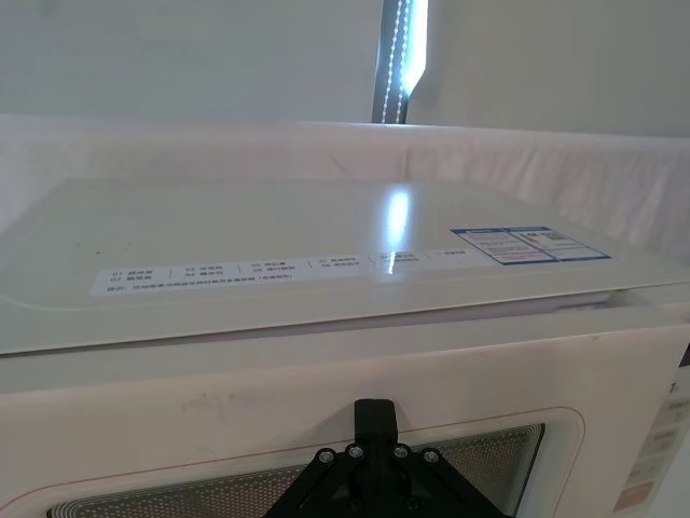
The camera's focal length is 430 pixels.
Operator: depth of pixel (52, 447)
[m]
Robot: Its depth is about 0.155m.
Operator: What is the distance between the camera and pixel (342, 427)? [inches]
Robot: Roughly 7.0in.
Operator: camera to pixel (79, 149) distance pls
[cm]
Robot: I'd estimate 38.6cm.
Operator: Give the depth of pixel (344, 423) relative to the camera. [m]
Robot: Approximately 0.176m.
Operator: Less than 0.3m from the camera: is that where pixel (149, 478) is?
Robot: yes
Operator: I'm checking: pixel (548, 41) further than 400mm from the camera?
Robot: yes
